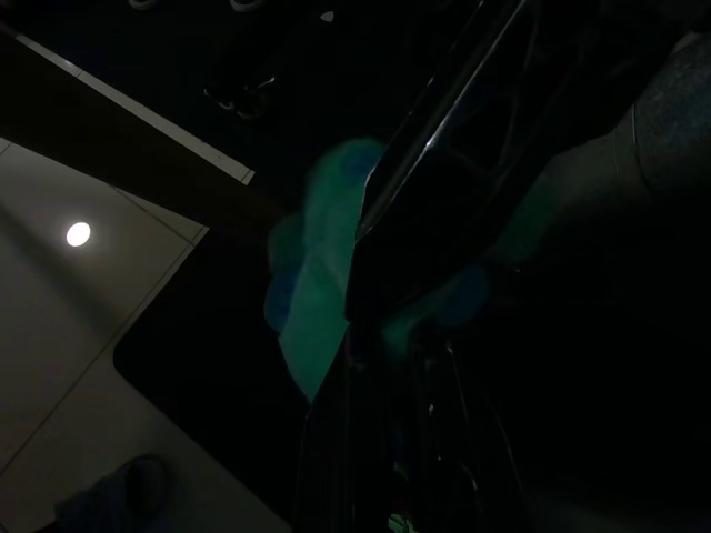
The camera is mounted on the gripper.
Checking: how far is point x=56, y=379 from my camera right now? 89.3cm
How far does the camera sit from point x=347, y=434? 7.0cm
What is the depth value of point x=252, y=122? 103.2cm
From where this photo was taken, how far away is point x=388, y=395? 7.8cm
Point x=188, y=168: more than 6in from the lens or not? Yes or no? Yes
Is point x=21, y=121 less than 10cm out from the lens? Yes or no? No
